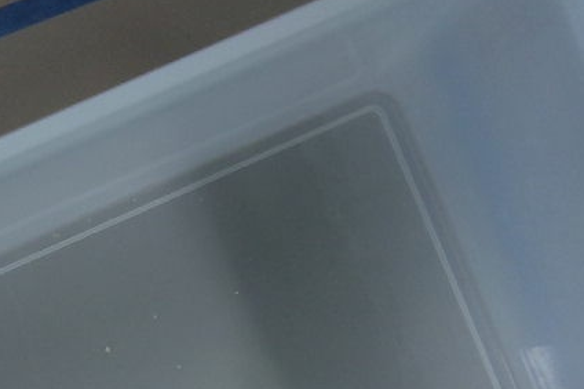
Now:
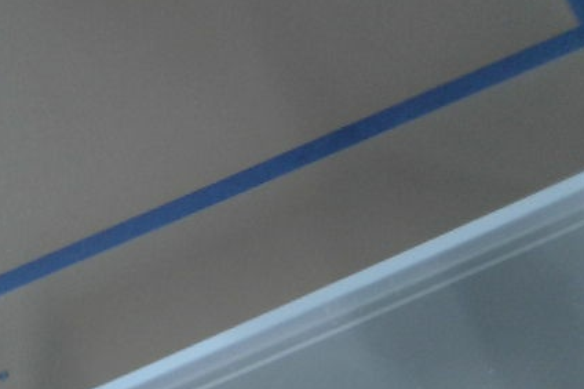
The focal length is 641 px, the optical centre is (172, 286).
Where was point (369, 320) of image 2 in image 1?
[101, 229]
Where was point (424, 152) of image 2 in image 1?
[175, 20]
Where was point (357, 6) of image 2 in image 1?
out of view
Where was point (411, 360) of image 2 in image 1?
[148, 279]
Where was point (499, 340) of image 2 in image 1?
[249, 255]
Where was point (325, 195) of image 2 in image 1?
[52, 67]
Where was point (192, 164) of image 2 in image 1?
out of view
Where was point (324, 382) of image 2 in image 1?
[44, 306]
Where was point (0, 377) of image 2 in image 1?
out of view
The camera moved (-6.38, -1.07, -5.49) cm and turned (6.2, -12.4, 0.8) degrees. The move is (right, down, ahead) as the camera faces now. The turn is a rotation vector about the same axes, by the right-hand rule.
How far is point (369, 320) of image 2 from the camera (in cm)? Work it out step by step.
In image 1: (101, 229)
Lens distortion: small
Without the rotation = (101, 229) rotated by (-6.2, 12.4, -0.8) degrees = (240, 299)
Disparity in x = 240 - 369 = -129 px
Pixels from centre = 240 - 172 = 68 px
Depth = (focal length * move right - pixels from centre * move ahead) / disparity = (641 * (-6.38) - 68 * (-5.49)) / (-129) = (-4089.58 - (-373.32)) / (-129) = -3716.26 / (-129) = 28.8 cm
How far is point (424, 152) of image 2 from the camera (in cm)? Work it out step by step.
In image 1: (175, 20)
Lens distortion: small
Without the rotation = (175, 20) rotated by (-6.2, 12.4, -0.8) degrees = (310, 92)
Disparity in x = 310 - 424 = -114 px
Pixels from centre = 310 - 172 = 138 px
Depth = (focal length * move right - pixels from centre * move ahead) / disparity = (641 * (-6.38) - 138 * (-5.49)) / (-114) = (-4089.58 - (-757.62)) / (-114) = -3331.96 / (-114) = 29.2 cm
